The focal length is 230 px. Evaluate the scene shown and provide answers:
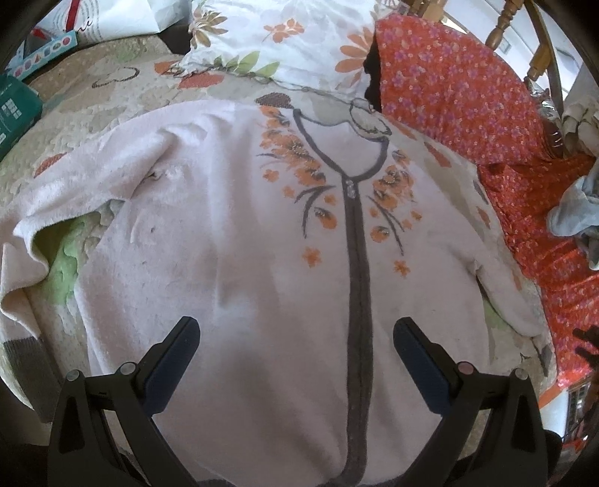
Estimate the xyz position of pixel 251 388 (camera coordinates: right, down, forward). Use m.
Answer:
(-0.027, 0.083, 0.120)

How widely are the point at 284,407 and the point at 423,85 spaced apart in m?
0.697

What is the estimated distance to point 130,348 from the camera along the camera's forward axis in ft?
0.348

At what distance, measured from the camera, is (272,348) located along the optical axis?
13.8 centimetres

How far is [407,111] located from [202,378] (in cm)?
70.0

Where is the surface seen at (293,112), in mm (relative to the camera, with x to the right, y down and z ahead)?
(-5, -220, 319)

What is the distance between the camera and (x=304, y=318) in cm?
15.7

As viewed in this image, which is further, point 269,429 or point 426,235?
point 426,235

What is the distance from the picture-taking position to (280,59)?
1.102 feet

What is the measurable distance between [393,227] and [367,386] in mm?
168

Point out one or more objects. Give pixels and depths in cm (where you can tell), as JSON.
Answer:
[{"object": "orange flowered pillow", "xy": [449, 86], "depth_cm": 39.1}, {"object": "floral pillow", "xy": [285, 41]}, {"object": "patterned quilt", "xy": [109, 101]}, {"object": "pale pink zip-up garment", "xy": [232, 240], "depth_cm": 17.3}, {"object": "grey-blue cloth", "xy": [577, 210]}, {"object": "green box", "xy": [15, 112]}]

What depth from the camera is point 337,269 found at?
0.188 meters

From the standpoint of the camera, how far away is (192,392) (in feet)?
0.353

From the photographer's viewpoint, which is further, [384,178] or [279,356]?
[384,178]

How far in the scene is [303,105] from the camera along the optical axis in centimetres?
35.5

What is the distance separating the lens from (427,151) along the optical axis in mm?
431

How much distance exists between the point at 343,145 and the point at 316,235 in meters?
0.177

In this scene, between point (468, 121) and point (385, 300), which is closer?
point (385, 300)
